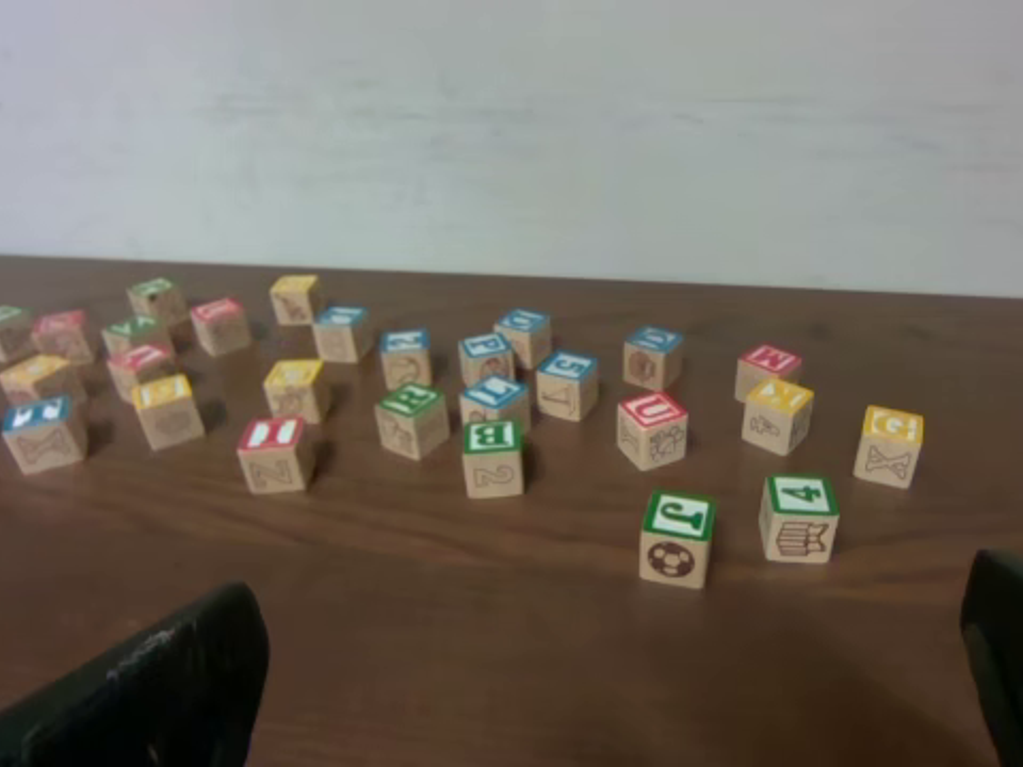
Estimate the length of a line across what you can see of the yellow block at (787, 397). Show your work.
Real size ≈ 2.9 cm
Edges: (758, 388), (806, 404)
Size in the image = √((806 - 758)² + (404 - 388)²) = 51 px
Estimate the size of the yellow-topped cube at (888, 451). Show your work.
Real size ≈ 3.9 cm
Edges: (882, 481), (897, 413)
Size in the image = √((897 - 882)² + (481 - 413)²) = 70 px
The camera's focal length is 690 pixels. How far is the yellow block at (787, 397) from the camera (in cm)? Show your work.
Depth = focal length · real size / size in the image = 690 · 2.9 / 51 = 39.2 cm
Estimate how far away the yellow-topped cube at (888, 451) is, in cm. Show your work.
Depth = focal length · real size / size in the image = 690 · 3.9 / 70 = 38.4 cm
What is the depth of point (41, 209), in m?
0.669
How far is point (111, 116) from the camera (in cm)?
61.2
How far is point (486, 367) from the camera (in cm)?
45.0
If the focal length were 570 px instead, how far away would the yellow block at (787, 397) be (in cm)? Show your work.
Depth = focal length · real size / size in the image = 570 · 2.9 / 51 = 32.4 cm
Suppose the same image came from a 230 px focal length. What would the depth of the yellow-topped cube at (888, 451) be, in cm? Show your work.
Depth = focal length · real size / size in the image = 230 · 3.9 / 70 = 12.8 cm
